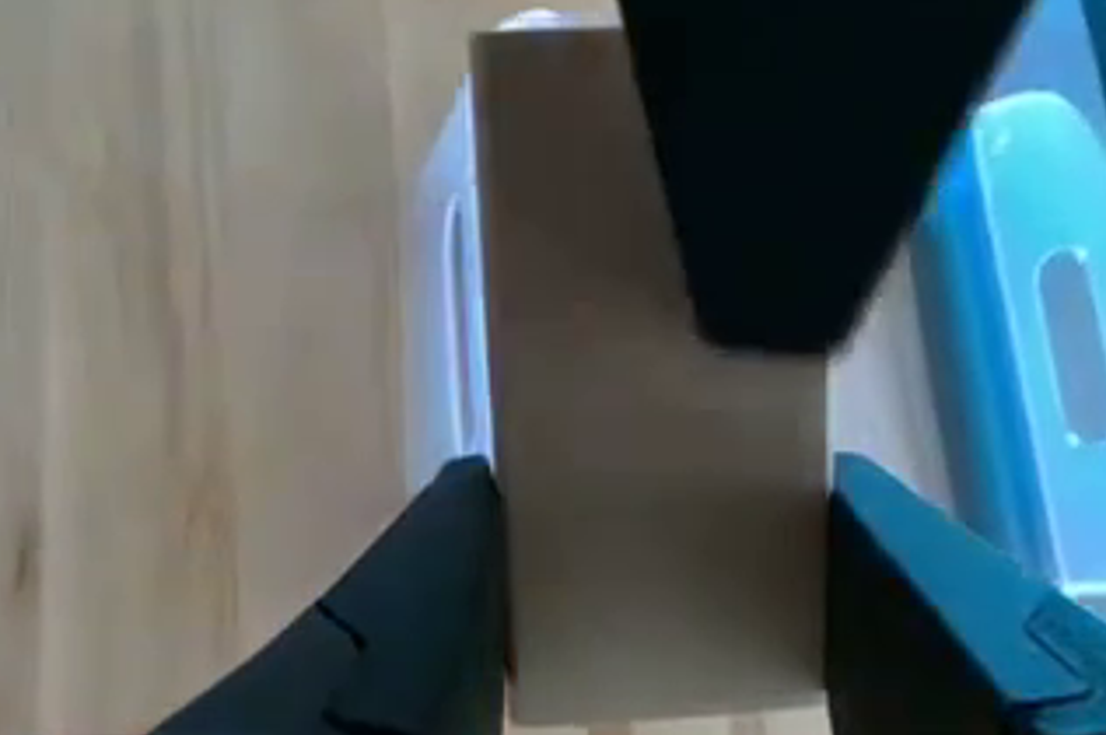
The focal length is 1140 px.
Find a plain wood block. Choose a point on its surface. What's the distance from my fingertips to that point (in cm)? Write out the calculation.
Where the fingertips would meet: at (650, 511), depth ≈ 10.9 cm
Plain wood block: at (663, 435), depth ≈ 9.6 cm
Ahead = object depth - fingertip depth = 9.6 - 10.9 = -1.3 cm
Right of the fingertips ≈ 0.0 cm
Down from the fingertips ≈ -0.9 cm
Distance = sqrt(ahead^2 + right^2 + down^2) = sqrt((-1.3)^2 + 0.0^2 + (-0.9)^2) = 1.6 cm
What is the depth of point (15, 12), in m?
0.295
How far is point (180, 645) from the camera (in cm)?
27.1
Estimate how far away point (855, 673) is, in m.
0.077
